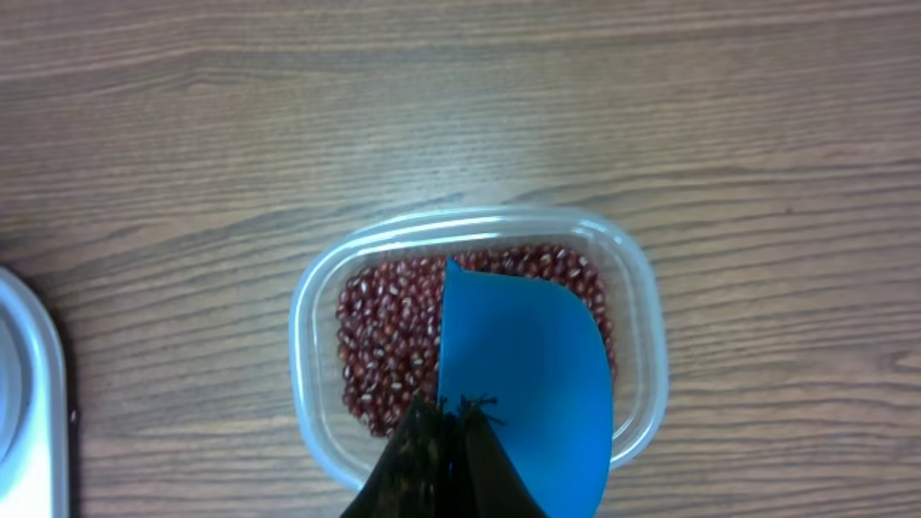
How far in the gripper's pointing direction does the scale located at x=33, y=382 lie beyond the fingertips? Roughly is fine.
12 centimetres
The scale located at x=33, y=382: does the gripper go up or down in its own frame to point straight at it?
down
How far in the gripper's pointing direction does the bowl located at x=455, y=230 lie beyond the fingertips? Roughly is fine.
12 centimetres
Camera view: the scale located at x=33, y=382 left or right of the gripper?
left
